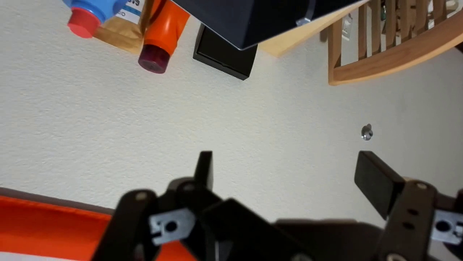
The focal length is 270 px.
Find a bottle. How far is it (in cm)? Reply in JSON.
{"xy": [169, 16], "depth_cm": 64.2}
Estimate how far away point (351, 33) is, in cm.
116.1
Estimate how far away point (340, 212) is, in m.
1.10
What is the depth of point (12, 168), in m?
0.65
